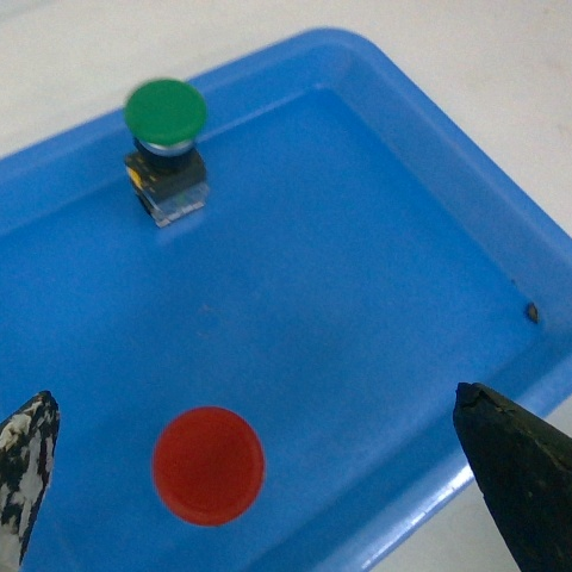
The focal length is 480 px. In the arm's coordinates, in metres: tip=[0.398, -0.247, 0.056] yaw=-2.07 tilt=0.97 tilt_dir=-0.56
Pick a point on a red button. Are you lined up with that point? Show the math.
Red button: at (209, 466)
Going straight down, the gripper lands at: (232, 452)
Error right in the picture ~ -0.008 m
Error up in the picture ~ -0.004 m
Picture right, in the arm's axes = (cos(yaw), sin(yaw)) = (cos(-2.07), sin(-2.07)) = (-0.479, -0.878)
Picture up, in the arm's axes = (-sin(yaw), cos(yaw)) = (0.878, -0.479)
Move = error right * picture right + error up * picture up = -0.008 * (-0.479, -0.878) + (-0.004) * (0.878, -0.479) = (0.000, 0.009) m
Target = tip + move = (0.398, -0.247) + (0.000, 0.009) = (0.398, -0.238) m
Distance to move = sqrt(0.000**2 + 0.009**2) = 0.009 m
Lined up (within 0.02 m)? 0.009 < 0.02, so yes
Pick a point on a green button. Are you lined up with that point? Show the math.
Green button: at (167, 116)
Going straight down, the gripper lands at: (232, 452)
Error right in the picture ~ -0.025 m
Error up in the picture ~ 0.145 m
Picture right, in the arm's axes = (cos(yaw), sin(yaw)) = (cos(-2.07), sin(-2.07)) = (-0.479, -0.878)
Picture up, in the arm's axes = (-sin(yaw), cos(yaw)) = (0.878, -0.479)
Move = error right * picture right + error up * picture up = -0.025 * (-0.479, -0.878) + 0.145 * (0.878, -0.479) = (0.139, -0.048) m
Target = tip + move = (0.398, -0.247) + (0.139, -0.048) = (0.537, -0.295) m
Distance to move = sqrt(0.139**2 + (-0.048)**2) = 0.147 m
Lined up (within 0.02 m)? 0.147 >= 0.02, so no
